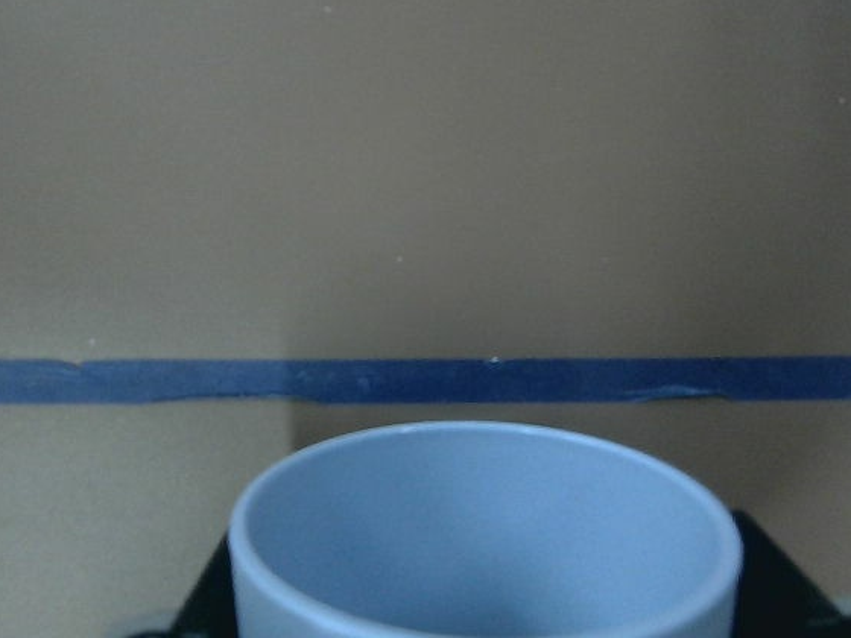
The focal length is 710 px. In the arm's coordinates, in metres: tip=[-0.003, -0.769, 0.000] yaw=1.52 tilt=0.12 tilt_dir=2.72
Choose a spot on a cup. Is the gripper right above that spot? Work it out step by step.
Cup: pixel (420, 530)
Going straight down, the gripper lands at: (484, 529)
Error right in the image ≈ -0.015 m
Error up in the image ≈ 0.006 m
Image right, in the arm's axes = (cos(yaw), sin(yaw)) = (cos(1.52), sin(1.52)) = (0.051, 0.999)
Image up, in the arm's axes = (-sin(yaw), cos(yaw)) = (-0.999, 0.051)
Move = error right * image right + error up * image up = -0.015 * (0.051, 0.999) + 0.006 * (-0.999, 0.051) = (-0.007, -0.015) m
New position = tip + move = (-0.003, -0.769) + (-0.007, -0.015) = (-0.010, -0.784) m
Length of the move = sqrt((-0.007)^2 + (-0.015)^2) = 0.017 m
Lined up (within 0.02 m)? 0.017 < 0.02, so yes
